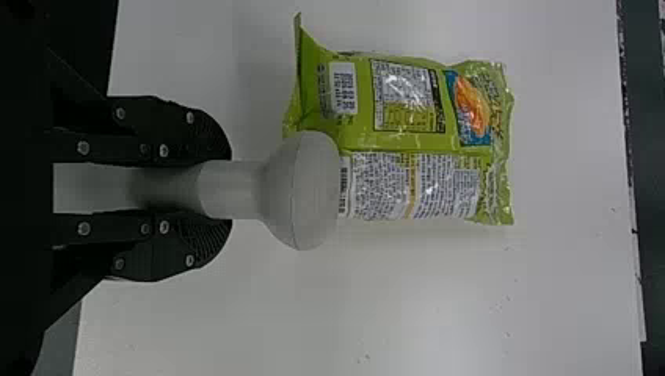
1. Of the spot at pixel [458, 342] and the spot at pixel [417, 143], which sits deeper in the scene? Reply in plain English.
The spot at pixel [458, 342], by depth.
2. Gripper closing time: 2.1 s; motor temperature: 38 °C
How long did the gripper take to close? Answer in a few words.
2.1 seconds
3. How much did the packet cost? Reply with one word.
Unknown
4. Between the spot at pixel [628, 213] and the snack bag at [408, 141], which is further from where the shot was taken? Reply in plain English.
The spot at pixel [628, 213] is deeper.
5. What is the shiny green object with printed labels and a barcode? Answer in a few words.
A plastic snack bag
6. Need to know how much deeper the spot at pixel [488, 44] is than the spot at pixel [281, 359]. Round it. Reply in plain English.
11cm farther.
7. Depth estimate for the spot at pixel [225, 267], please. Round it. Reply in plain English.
Somewhere near 27cm.
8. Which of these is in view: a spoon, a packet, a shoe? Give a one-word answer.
Packet
